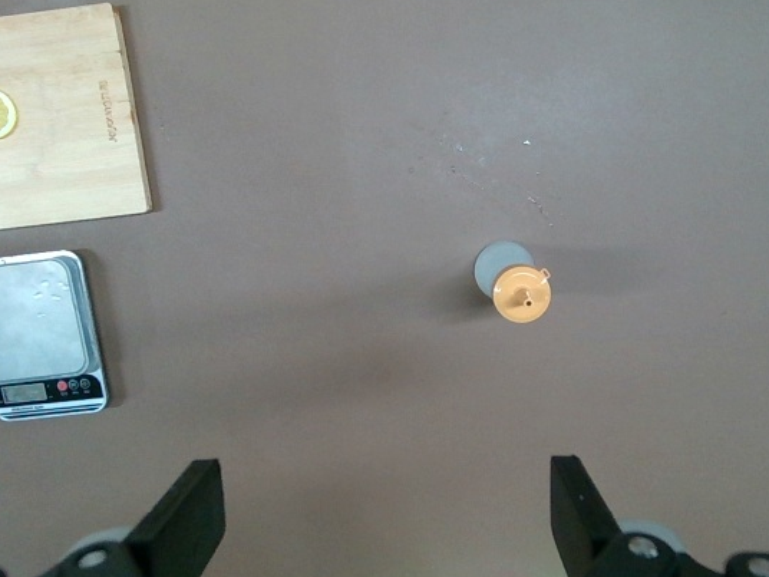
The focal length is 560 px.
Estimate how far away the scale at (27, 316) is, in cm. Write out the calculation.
Physical span ≈ 20.1 cm
Edges: (15, 258), (46, 417)
Span in the image = sqrt((46 - 15)^2 + (417 - 258)^2) = 162 px
Distance = focal length * physical span / span in the image = 560 * 20.1 / 162 = 69.5 cm
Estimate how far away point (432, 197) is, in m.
0.662
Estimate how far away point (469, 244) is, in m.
0.668
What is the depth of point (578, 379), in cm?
68.5
